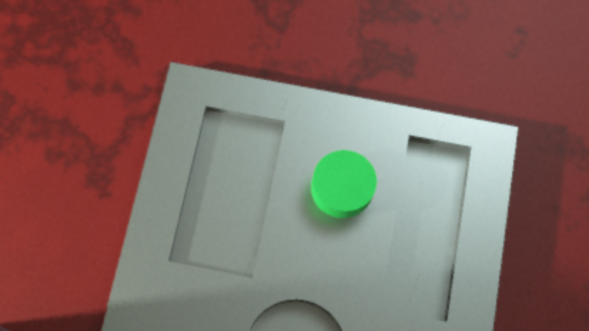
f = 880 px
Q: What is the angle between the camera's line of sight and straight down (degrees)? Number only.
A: 19
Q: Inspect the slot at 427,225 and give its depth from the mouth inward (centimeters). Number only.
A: 0.6
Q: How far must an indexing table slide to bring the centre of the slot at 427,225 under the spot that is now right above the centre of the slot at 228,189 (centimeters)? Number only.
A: 8.1
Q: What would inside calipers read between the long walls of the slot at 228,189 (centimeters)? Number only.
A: 3.4
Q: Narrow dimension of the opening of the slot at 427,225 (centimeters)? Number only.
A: 2.6
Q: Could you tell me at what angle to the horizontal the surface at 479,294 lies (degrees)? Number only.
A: 0
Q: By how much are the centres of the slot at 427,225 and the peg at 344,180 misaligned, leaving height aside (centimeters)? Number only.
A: 3.7
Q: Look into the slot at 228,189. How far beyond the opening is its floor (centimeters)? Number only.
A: 0.4
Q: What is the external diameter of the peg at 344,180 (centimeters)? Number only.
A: 2.5
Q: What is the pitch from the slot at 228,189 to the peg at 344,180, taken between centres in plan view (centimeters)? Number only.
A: 4.6
